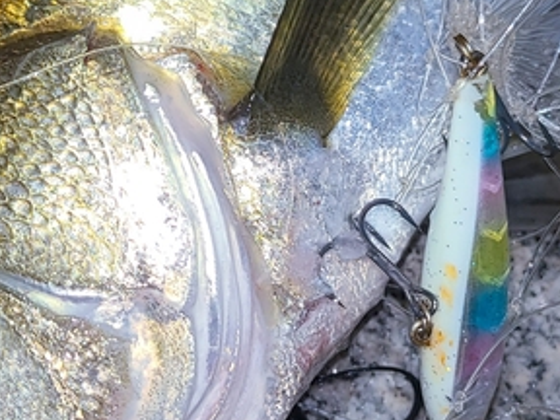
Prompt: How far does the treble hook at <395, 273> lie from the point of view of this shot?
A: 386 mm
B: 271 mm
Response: B

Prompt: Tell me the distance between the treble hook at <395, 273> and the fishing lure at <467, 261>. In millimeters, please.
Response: 14 mm

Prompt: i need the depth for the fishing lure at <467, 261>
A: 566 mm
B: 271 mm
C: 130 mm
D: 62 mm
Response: B

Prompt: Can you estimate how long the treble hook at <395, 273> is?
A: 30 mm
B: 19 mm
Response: A

